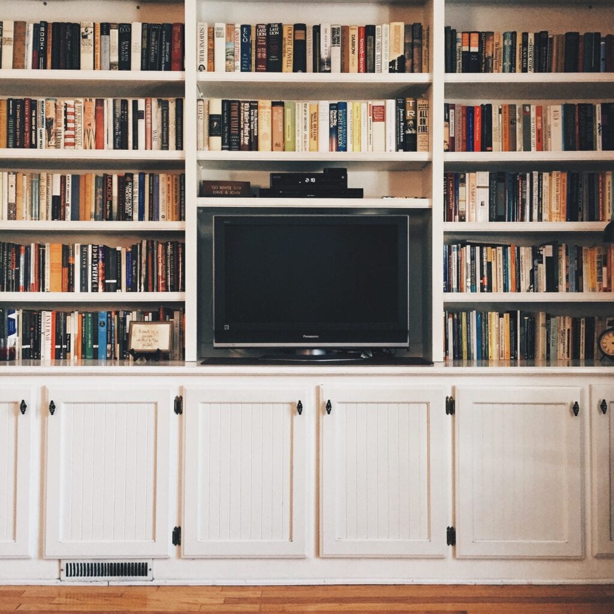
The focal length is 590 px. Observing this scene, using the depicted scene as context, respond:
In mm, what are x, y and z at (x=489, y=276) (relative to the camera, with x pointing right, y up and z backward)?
(782, 132, -2545)

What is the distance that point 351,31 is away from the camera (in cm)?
249

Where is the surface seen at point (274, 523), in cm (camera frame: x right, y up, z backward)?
(-12, -80, -221)

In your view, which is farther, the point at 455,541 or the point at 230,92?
the point at 230,92

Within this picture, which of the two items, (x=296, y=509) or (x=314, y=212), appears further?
(x=314, y=212)

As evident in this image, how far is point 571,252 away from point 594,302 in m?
0.30

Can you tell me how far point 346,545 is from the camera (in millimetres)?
2215

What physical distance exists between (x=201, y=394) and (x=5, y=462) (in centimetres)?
77

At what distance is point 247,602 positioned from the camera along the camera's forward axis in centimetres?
212

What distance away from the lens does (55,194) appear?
2.51m

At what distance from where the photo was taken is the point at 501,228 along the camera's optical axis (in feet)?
8.13

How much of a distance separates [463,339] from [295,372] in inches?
30.8

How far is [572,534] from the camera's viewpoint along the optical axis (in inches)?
87.3

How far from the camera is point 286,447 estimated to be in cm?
222

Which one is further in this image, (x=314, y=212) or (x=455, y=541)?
(x=314, y=212)

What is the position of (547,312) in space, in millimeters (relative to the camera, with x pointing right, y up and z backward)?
(1091, -23, -2701)

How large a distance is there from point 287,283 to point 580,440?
4.20 ft

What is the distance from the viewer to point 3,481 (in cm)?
221

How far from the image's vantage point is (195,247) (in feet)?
8.02

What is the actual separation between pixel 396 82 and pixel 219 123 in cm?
75

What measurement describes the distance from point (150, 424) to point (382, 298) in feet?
3.45
